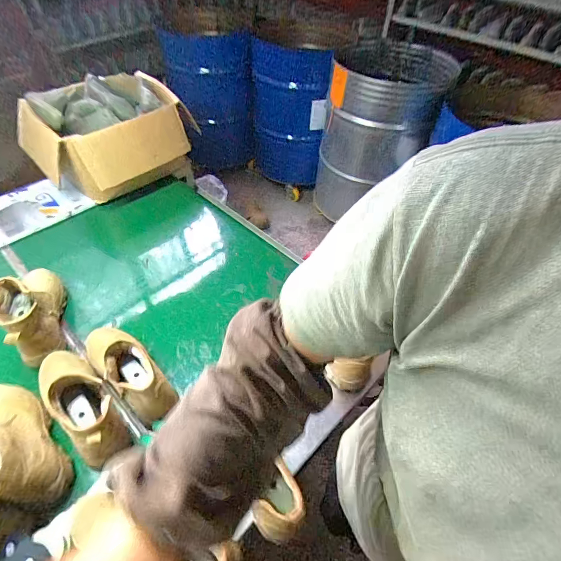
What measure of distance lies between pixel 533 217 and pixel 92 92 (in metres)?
1.29

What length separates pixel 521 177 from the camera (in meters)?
0.17

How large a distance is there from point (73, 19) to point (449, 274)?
232.2 cm

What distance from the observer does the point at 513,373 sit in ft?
0.61

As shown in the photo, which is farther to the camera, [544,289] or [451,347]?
[451,347]

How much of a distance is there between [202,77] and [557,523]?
2.07 meters

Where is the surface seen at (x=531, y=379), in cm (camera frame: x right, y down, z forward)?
(13.1, 5.2, 18.1)

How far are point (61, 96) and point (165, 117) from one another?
30.4 cm

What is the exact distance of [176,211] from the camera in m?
1.39

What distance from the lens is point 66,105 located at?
1055mm

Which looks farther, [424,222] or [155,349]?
[155,349]

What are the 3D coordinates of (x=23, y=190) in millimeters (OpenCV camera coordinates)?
(-883, -310, 1194)

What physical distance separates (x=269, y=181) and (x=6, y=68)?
1260 mm

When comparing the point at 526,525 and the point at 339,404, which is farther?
the point at 339,404

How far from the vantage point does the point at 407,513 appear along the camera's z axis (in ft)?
0.98

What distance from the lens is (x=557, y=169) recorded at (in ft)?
0.55

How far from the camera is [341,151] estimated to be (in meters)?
1.60

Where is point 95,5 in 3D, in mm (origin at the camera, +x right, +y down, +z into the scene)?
(-892, -1327, 1676)

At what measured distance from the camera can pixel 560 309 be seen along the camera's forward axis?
6.62 inches

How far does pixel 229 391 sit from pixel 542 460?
9.17 inches

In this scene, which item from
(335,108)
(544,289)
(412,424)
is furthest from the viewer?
(335,108)

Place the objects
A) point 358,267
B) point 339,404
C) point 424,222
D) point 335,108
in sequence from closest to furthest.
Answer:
1. point 424,222
2. point 358,267
3. point 339,404
4. point 335,108

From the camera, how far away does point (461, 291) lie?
0.20m
